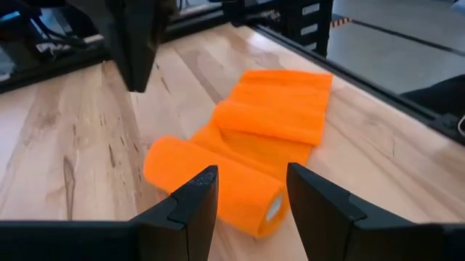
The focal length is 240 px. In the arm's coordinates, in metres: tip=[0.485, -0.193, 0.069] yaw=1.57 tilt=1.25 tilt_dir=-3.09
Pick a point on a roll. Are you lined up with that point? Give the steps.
Roll: at (243, 191)
Going straight down, the gripper lands at: (263, 217)
Offset right in the picture ≈ -0.010 m
Offset up in the picture ≈ 0.015 m
Picture right, in the arm's axes = (cos(yaw), sin(yaw)) = (cos(1.57), sin(1.57)) = (0.001, 1.000)
Picture up, in the arm's axes = (-sin(yaw), cos(yaw)) = (-1.000, 0.001)
Move = offset right * picture right + offset up * picture up = -0.010 * (0.001, 1.000) + 0.015 * (-1.000, 0.001) = (-0.015, -0.010) m
Goal = tip + move = (0.485, -0.193) + (-0.015, -0.010) = (0.470, -0.203) m
Distance to move = sqrt((-0.015)^2 + (-0.010)^2) = 0.018 m
Lined up (within 0.02 m)? 0.018 < 0.02, so yes
